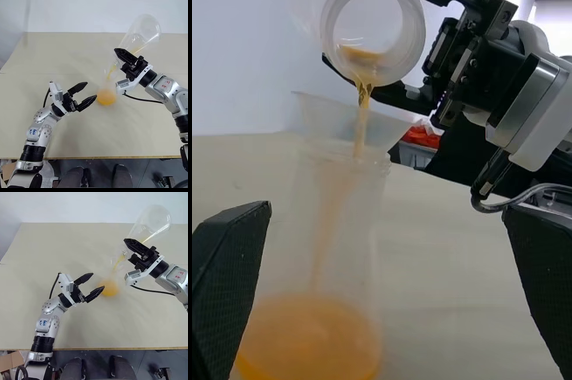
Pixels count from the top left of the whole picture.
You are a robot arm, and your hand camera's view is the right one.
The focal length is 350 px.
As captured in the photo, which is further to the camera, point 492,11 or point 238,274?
point 492,11

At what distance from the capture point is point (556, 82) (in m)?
0.163

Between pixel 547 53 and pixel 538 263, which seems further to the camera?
pixel 547 53

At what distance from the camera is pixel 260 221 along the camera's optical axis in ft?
0.297

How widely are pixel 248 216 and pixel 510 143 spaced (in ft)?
0.464

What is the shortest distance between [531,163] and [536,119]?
2.1 centimetres

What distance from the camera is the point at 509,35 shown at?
179 mm

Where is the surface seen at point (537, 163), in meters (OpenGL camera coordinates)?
(0.077, 0.013, -0.174)

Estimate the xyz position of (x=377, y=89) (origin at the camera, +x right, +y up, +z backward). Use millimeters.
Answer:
(-3, 60, -205)

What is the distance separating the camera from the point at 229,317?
0.068 meters

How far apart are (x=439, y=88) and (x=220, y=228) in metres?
0.156

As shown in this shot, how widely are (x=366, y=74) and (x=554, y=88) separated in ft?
0.298

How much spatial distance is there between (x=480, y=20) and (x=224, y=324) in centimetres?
17.4

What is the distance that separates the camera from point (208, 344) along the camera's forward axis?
0.060 meters

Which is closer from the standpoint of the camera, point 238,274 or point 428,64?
point 238,274

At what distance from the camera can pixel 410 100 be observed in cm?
21.3

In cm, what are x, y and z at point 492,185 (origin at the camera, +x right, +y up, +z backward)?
(6.4, 0.3, -20.3)

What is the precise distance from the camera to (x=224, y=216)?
8.1 centimetres

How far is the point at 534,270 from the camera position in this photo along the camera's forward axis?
8.5 centimetres

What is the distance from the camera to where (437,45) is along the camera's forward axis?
185 mm
